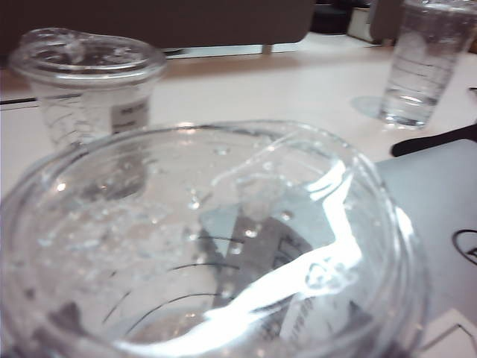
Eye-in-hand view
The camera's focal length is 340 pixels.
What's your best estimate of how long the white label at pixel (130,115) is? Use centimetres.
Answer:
2.8 centimetres
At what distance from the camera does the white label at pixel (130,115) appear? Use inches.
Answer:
9.0 inches
